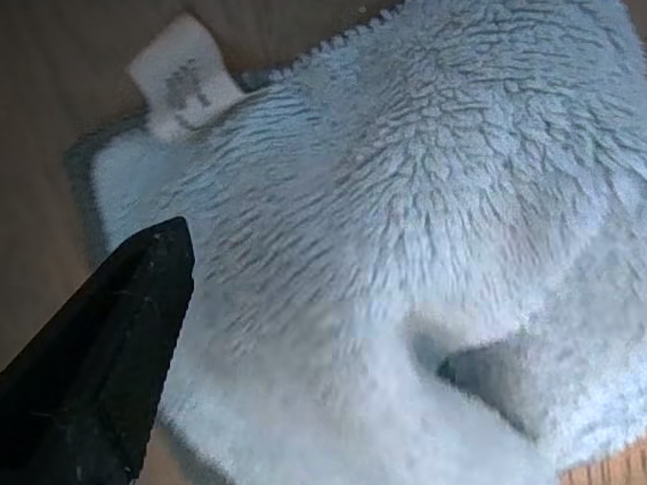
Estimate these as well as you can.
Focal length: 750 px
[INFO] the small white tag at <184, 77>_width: 0.7 inches
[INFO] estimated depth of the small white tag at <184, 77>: 6.1 inches
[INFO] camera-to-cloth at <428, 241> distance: 5.4 inches
